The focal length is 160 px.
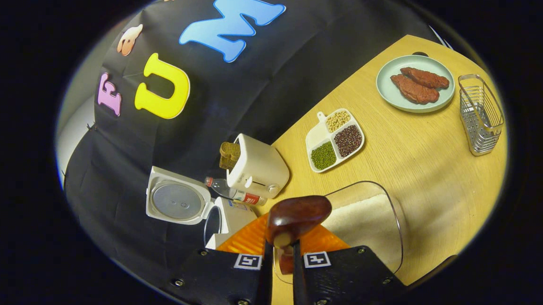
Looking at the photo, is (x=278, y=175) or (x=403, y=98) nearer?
(x=403, y=98)

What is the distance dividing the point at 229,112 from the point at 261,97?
5.94 inches

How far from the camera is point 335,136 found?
358 mm

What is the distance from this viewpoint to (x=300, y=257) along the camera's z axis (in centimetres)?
7.0

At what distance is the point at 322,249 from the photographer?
0.255 ft

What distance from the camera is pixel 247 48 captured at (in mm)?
405

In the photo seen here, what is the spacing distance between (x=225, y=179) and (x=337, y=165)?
0.317 metres

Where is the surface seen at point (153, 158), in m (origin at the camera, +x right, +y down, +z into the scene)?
(-0.724, 0.042, 0.714)

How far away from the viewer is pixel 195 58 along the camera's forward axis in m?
0.411

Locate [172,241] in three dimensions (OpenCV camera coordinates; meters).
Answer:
(-0.760, 0.757, 0.756)

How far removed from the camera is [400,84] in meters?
0.219

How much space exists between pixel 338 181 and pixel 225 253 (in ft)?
0.998

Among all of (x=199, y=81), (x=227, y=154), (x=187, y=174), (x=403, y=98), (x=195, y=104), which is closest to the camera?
(x=403, y=98)

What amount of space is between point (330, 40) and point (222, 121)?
572 mm

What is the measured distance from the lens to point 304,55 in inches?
16.49

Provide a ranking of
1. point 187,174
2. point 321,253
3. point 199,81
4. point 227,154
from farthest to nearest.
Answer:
1. point 187,174
2. point 199,81
3. point 227,154
4. point 321,253

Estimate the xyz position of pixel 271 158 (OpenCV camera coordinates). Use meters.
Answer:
(-0.001, 0.018, 0.435)

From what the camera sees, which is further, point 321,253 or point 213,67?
point 213,67

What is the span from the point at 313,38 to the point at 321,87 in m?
0.229

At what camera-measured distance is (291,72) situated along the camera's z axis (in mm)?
475

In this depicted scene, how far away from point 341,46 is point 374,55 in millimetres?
151

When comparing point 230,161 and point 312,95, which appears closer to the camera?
point 230,161

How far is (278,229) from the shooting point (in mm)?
80
